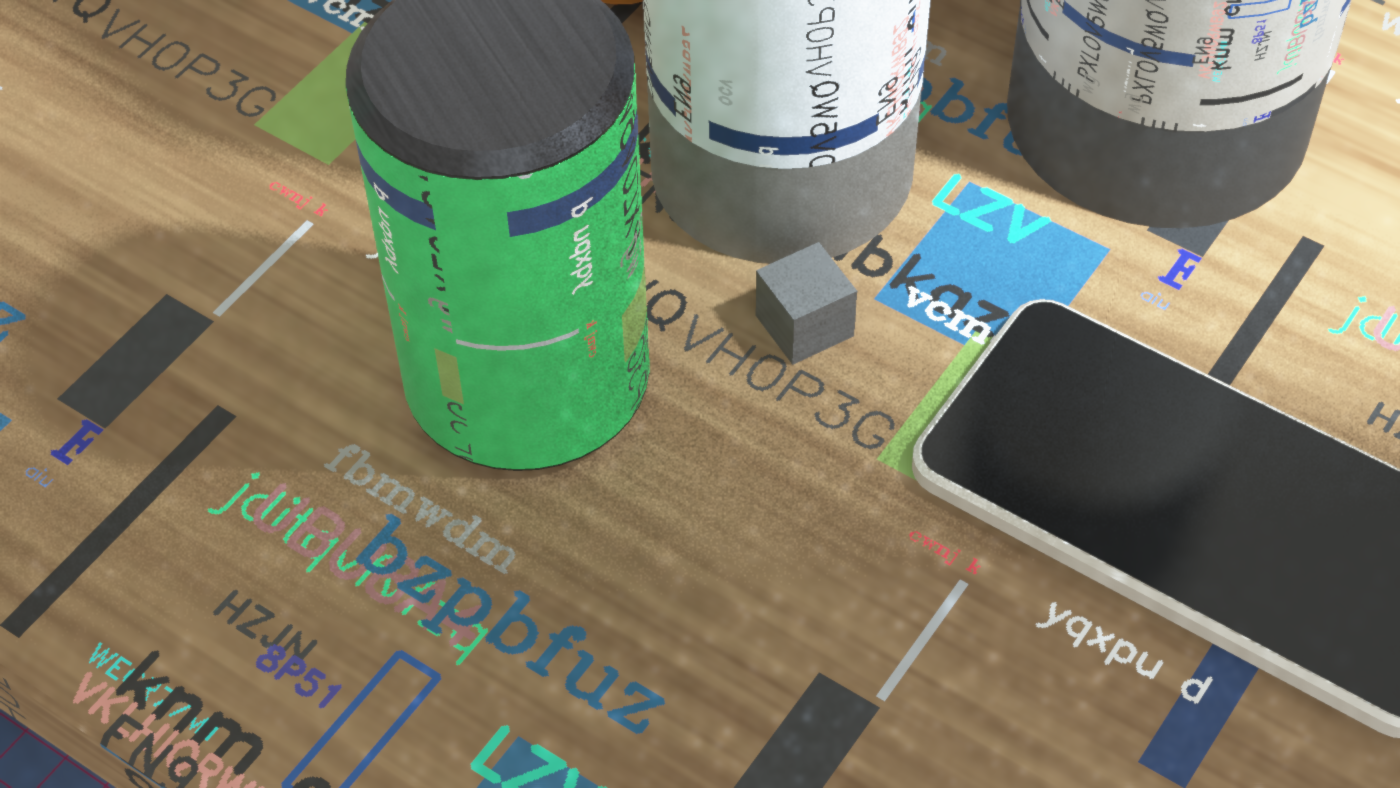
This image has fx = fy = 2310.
Question: depth of the can at (507, 220)
Report lengths in centimeters. Just the number.
Answer: 52.0

Question: Let me know the depth of the block at (805, 303). Report lengths in centimeters. Just the number.
Answer: 61.1

Question: how far the can at (507, 220) from the block at (805, 303)
Report lengths in centimeters. Just the number.
Answer: 11.7

